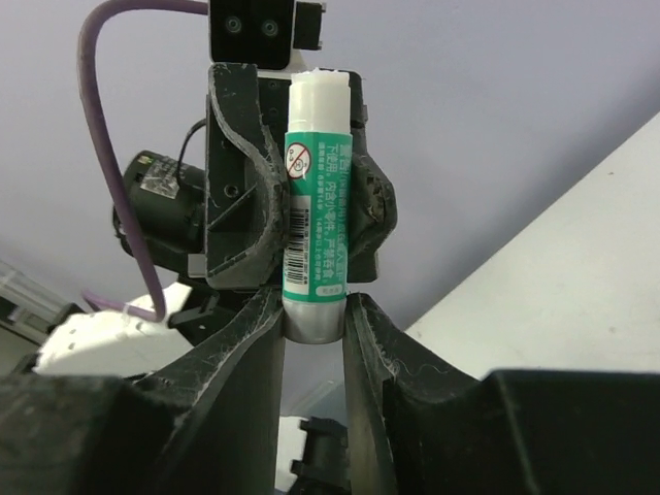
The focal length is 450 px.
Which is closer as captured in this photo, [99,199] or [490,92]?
[490,92]

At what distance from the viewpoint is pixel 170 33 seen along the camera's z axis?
54.4 cm

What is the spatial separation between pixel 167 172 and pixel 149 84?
368mm

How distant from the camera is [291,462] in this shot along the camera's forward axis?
464 millimetres

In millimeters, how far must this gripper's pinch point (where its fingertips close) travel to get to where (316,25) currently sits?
155

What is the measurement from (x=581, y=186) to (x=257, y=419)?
2.126 feet

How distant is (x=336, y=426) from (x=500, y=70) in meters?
0.489

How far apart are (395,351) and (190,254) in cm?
21.3

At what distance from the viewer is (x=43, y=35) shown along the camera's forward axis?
541 millimetres

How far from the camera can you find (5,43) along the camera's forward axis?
543 mm

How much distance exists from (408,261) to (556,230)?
0.215m

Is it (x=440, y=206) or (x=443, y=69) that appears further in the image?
(x=440, y=206)

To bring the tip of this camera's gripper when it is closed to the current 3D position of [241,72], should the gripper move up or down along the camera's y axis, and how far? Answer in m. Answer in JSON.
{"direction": "up", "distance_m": 0.094}

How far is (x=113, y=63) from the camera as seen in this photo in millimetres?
557

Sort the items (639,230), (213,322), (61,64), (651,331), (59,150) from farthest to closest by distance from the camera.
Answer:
(59,150)
(61,64)
(639,230)
(651,331)
(213,322)

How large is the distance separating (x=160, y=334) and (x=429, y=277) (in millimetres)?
488

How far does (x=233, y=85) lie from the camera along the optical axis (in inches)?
7.44

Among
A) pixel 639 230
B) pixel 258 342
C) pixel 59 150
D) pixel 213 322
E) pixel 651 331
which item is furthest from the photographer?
pixel 59 150

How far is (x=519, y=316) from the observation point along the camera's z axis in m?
0.565

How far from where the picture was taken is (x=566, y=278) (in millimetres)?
541

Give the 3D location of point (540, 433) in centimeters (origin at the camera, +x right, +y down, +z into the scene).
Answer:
(1.5, 1.3, 3.1)

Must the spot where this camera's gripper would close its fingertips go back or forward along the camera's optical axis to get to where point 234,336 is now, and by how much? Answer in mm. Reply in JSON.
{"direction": "back", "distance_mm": 50}

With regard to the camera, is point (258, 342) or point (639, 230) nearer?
point (258, 342)

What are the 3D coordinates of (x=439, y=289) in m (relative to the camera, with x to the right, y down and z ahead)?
(0.180, 0.069, 0.739)

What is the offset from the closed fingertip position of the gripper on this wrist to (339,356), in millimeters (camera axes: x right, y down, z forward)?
(23, 178, 659)

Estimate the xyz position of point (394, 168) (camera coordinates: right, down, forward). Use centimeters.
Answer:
(9.2, -11.2, 64.0)

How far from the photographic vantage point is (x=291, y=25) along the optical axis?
0.737 feet
